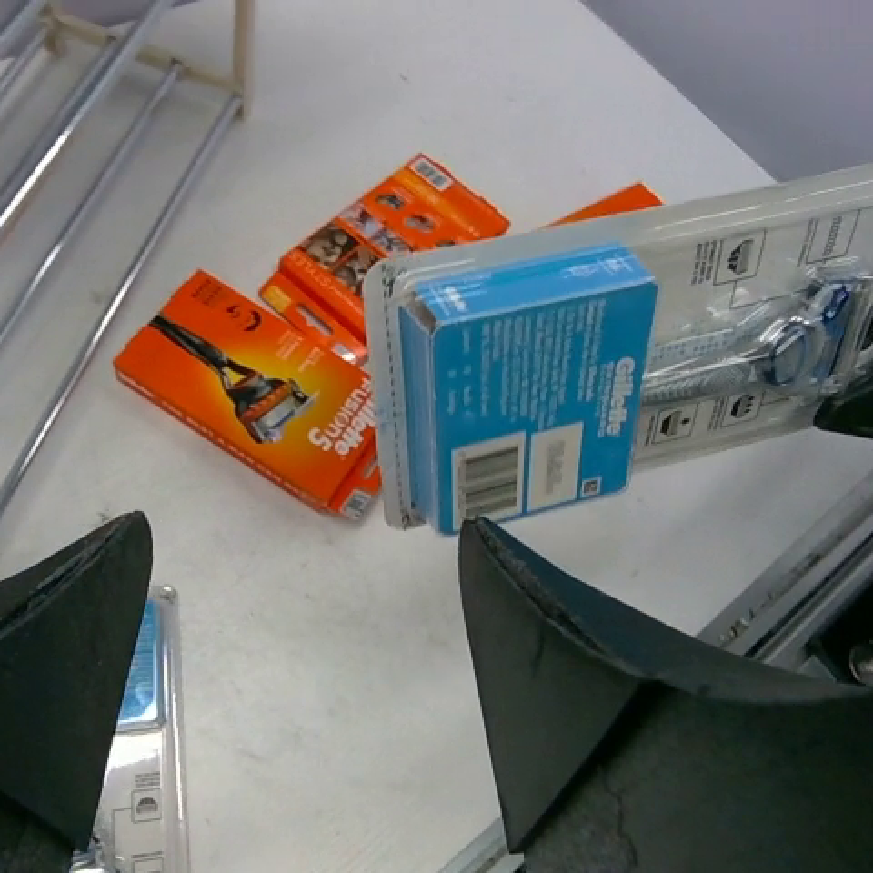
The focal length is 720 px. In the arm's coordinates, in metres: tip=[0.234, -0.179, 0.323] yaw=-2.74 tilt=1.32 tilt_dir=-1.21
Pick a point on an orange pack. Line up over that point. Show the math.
Orange pack: pixel (271, 395)
Where the gripper would land: (241, 688)
Gap right in the picture ≈ 0.007 m
Gap up in the picture ≈ 0.187 m
Picture right, in the arm's axes = (cos(yaw), sin(yaw)) = (cos(-2.74), sin(-2.74)) = (-0.920, -0.391)
Picture up, in the arm's axes = (-sin(yaw), cos(yaw)) = (0.391, -0.920)
Move = gap right · picture right + gap up · picture up = 0.007 · (-0.920, -0.391) + 0.187 · (0.391, -0.920) = (0.067, -0.175) m
Target = tip + move = (0.234, -0.179) + (0.067, -0.175) = (0.301, -0.354) m
Length of the move = √(0.067² + (-0.175)²) = 0.187 m
Already lined up (within 0.02 m)? 0.187 ≥ 0.02, so no
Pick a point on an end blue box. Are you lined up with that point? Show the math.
End blue box: pixel (522, 353)
Where the gripper would land: (241, 688)
Gap right in the picture ≈ 0.062 m
Gap up in the picture ≈ 0.061 m
Picture right, in the arm's axes = (cos(yaw), sin(yaw)) = (cos(-2.74), sin(-2.74)) = (-0.920, -0.391)
Picture up, in the arm's axes = (-sin(yaw), cos(yaw)) = (0.391, -0.920)
Move = gap right · picture right + gap up · picture up = 0.062 · (-0.920, -0.391) + 0.061 · (0.391, -0.920) = (-0.033, -0.080) m
Target = tip + move = (0.234, -0.179) + (-0.033, -0.080) = (0.201, -0.259) m
Length of the move = √((-0.033)² + (-0.080)²) = 0.087 m
Lined up (within 0.02 m)? 0.087 ≥ 0.02, so no
